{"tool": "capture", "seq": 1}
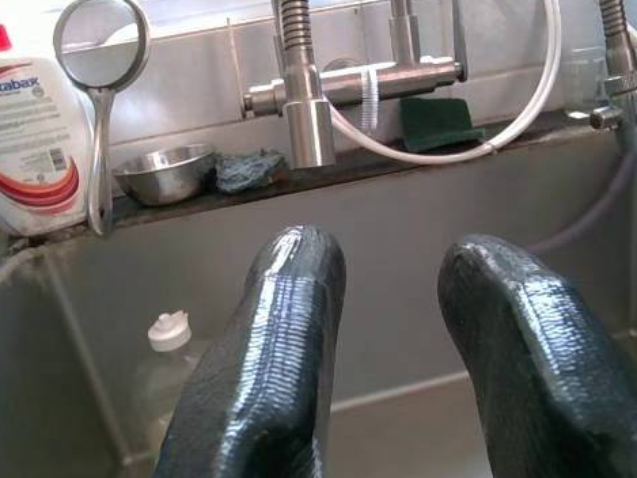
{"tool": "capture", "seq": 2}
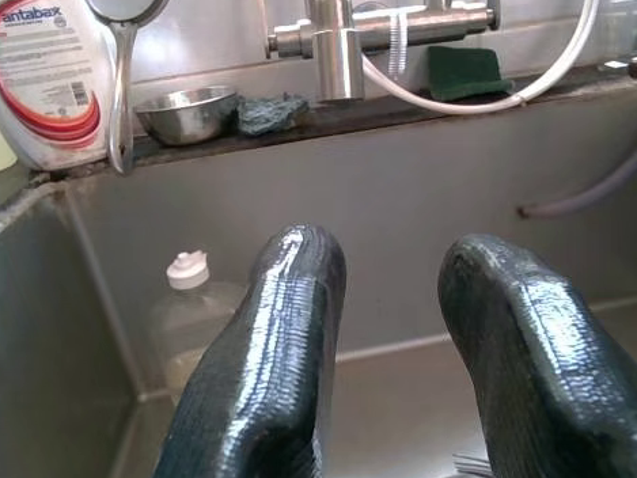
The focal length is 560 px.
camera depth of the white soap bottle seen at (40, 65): 40.3 cm
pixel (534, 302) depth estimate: 6.7 cm
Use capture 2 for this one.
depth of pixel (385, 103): 45.0 cm
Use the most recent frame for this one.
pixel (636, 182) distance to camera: 47.0 cm
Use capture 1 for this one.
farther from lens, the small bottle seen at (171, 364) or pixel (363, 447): pixel (363, 447)
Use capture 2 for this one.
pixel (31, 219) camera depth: 39.1 cm
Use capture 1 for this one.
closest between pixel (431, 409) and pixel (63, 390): pixel (63, 390)
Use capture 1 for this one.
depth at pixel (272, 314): 6.7 cm
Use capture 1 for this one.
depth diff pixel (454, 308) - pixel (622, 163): -36.7 cm
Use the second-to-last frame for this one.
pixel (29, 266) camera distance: 42.2 cm
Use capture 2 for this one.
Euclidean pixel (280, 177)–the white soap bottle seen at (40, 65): 19.2 cm
